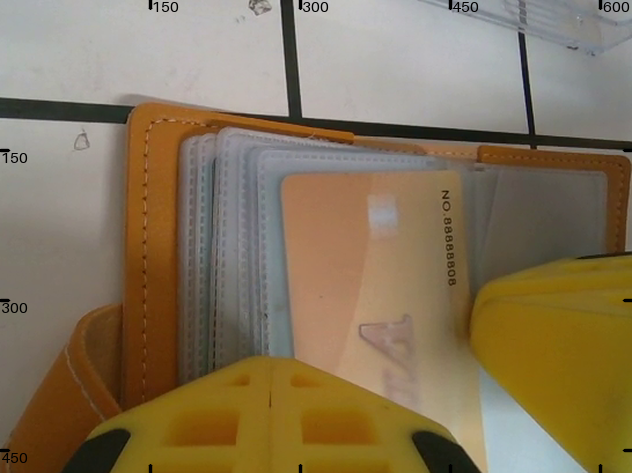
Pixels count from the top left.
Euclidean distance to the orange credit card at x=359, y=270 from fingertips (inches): 1.2
